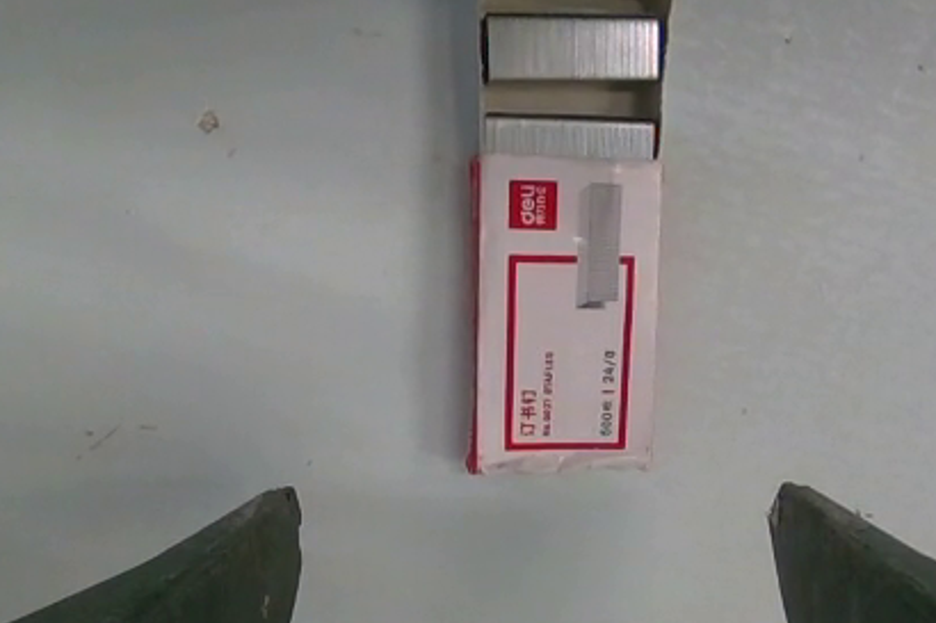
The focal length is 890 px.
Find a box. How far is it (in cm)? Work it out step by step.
Pixel: (574, 17)
Edges: (476, 206), (659, 212)
Apparent size = √((659 − 476)² + (212 − 206)²) = 183 px
True size ≈ 3.9 cm
Distance from the camera = focal length × true size ÷ apparent size = 890 × 3.9 ÷ 183 = 19.0 cm
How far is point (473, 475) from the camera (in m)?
0.204
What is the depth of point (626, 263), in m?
0.192
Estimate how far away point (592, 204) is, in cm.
18.8
